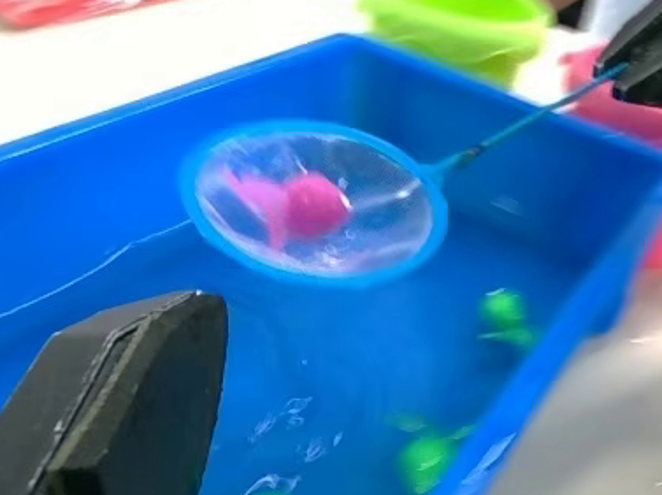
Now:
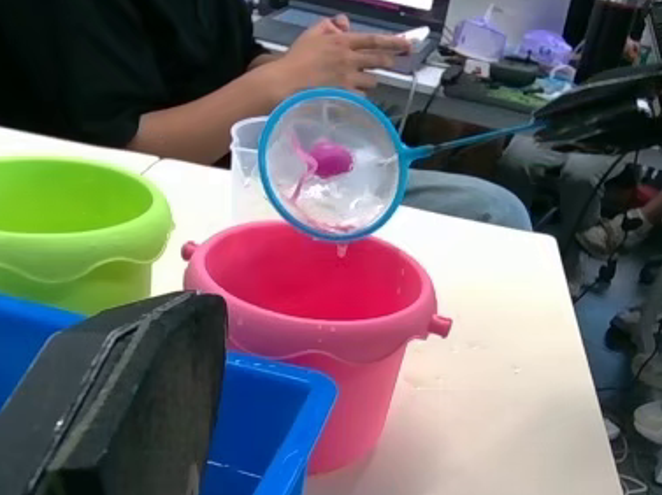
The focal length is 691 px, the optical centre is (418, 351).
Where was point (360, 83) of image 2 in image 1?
out of view
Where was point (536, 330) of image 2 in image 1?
out of view
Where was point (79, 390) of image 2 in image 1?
on the gripper
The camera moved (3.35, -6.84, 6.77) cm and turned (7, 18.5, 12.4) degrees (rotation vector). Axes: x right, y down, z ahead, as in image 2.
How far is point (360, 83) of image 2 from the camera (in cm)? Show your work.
Match in image 1: out of view, so can't triangulate
Estimated depth ~ 87.8 cm
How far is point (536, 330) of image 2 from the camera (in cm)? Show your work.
Match in image 1: out of view, so can't triangulate
Estimated depth ~ 47.5 cm
